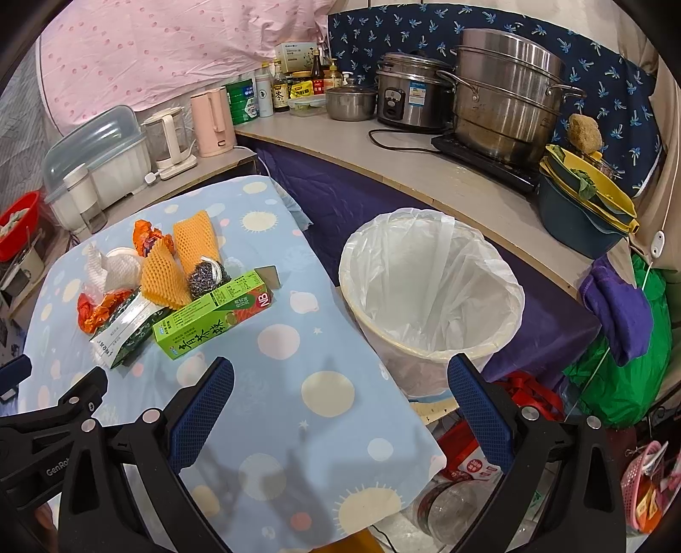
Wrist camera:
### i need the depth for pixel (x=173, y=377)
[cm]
24.8 centimeters

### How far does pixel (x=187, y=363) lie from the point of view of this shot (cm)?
26.3 centimeters

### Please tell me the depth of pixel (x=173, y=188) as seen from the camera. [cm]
61.7 centimeters

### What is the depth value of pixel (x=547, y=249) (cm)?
35.2 centimeters

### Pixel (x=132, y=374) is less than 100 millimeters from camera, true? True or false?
false

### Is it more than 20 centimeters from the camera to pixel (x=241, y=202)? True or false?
true

